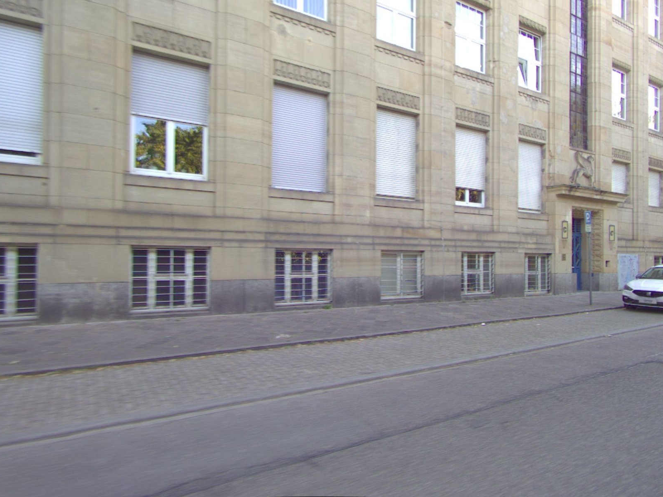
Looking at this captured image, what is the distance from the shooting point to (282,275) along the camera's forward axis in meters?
10.6

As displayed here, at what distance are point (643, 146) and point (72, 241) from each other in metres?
24.3

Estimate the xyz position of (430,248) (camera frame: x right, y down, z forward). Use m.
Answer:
(3.09, 0.00, 12.83)

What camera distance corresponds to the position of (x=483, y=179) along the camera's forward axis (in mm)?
14762

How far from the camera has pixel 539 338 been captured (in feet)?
26.5

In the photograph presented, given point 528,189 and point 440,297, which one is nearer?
point 440,297

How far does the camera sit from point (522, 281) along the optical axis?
15.6 meters

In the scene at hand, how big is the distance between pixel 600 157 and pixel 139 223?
19.0 m

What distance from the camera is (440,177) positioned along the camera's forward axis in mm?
13252

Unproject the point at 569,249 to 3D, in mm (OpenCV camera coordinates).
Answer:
(10381, 36, 18053)

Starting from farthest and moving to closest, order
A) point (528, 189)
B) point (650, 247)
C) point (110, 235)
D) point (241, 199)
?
point (650, 247), point (528, 189), point (241, 199), point (110, 235)

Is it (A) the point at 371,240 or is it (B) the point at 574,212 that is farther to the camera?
(B) the point at 574,212

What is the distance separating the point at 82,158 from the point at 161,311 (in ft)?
11.3

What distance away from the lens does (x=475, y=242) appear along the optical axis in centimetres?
1395

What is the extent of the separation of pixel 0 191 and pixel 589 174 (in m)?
20.3

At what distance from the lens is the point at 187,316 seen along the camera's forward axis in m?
8.97

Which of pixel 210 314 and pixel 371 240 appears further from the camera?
pixel 371 240

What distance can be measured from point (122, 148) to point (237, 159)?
8.12 feet

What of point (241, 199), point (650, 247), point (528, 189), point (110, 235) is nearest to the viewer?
point (110, 235)

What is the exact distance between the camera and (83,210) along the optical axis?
8.12m

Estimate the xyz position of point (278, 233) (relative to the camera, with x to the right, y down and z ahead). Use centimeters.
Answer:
(-135, -36, 1022)

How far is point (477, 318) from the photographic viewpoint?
9892 mm

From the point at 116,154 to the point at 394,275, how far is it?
7.99 metres
